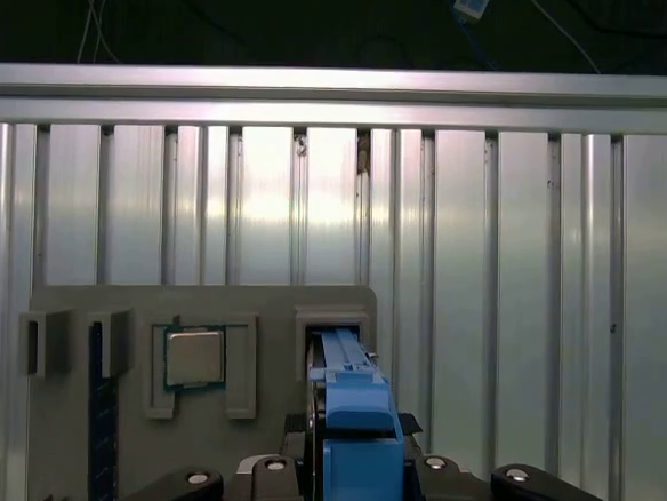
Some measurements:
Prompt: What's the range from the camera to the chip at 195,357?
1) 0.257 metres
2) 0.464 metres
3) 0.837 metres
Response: 1

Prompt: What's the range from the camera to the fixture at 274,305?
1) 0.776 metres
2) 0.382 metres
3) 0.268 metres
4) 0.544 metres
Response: 3

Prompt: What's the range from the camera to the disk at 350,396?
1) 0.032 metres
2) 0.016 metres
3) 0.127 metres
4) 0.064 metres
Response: 3

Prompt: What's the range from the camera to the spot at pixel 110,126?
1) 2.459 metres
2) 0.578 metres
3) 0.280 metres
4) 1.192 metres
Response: 3

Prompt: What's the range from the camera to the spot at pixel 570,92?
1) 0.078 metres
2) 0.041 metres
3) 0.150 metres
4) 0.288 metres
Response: 4

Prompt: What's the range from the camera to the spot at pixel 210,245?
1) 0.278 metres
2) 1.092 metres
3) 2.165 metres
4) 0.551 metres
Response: 1

